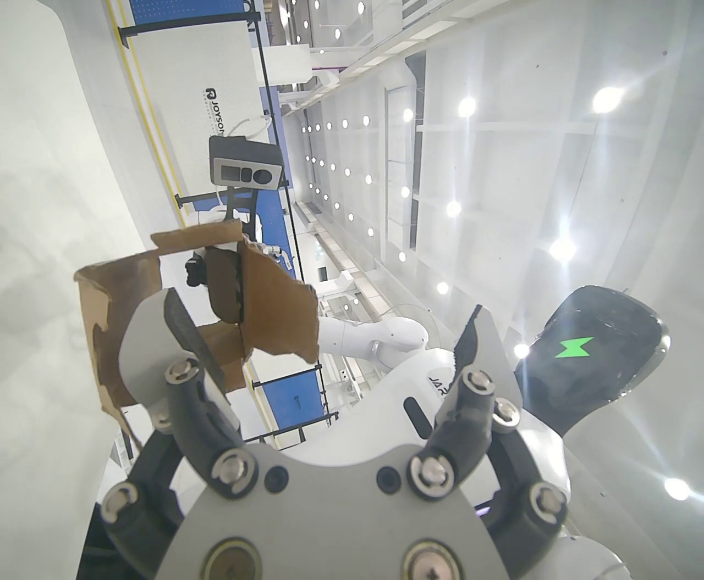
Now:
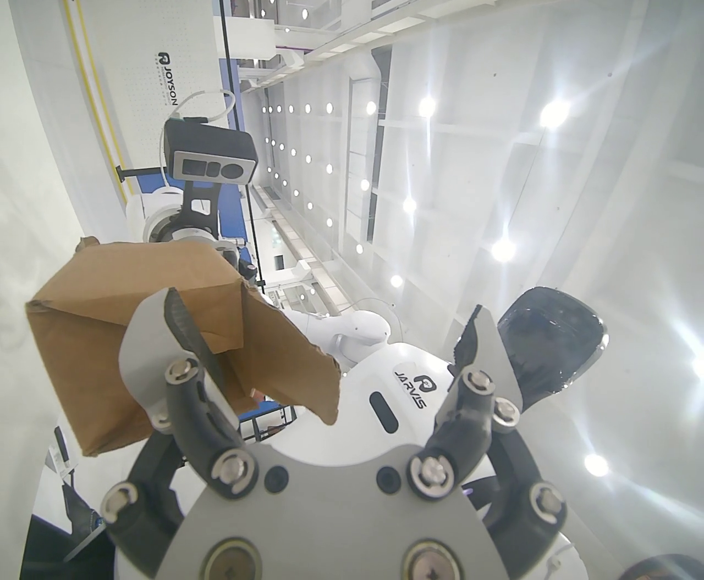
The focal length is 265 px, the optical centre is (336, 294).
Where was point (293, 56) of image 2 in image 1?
[329, 76]
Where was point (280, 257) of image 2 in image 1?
[323, 269]
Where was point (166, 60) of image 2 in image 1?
[213, 95]
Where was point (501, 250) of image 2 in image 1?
[560, 250]
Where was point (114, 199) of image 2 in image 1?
[173, 223]
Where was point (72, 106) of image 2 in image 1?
[135, 143]
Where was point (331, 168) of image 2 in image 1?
[370, 178]
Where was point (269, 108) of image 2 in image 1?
[308, 128]
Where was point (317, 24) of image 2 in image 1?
[350, 42]
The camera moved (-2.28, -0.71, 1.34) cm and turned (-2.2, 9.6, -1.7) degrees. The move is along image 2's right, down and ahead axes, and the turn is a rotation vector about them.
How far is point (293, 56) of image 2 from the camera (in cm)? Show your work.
Same point in image 1: (329, 76)
Lens distortion: too large to triangulate
Depth by eye ≈ 535.9 cm
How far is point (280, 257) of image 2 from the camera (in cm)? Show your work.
Same point in image 1: (323, 269)
Lens distortion: small
Corrected for the turn = (323, 269) rotated by (2.2, -9.6, 1.7) degrees = (278, 257)
Disparity in x = 278 - 280 = -2 px, too small to triangulate
Depth by eye ≈ 727.3 cm
